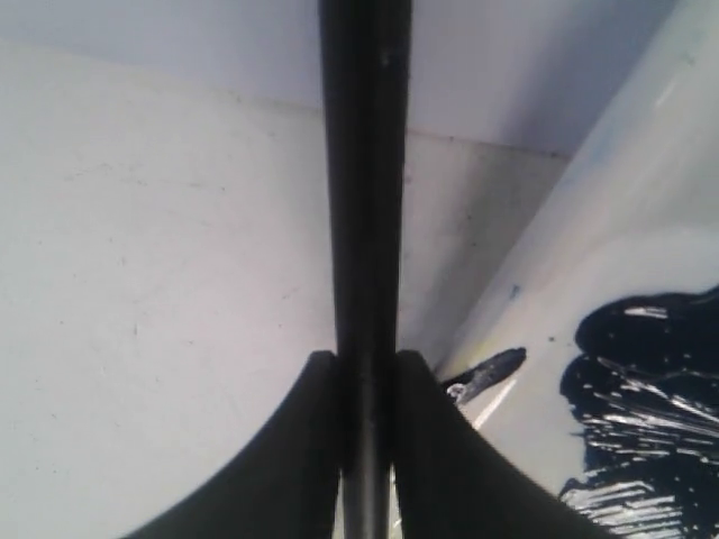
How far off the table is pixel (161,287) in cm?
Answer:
around 0.0 centimeters
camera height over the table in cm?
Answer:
around 9.4 centimeters
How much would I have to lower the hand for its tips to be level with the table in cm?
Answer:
around 1.6 centimeters
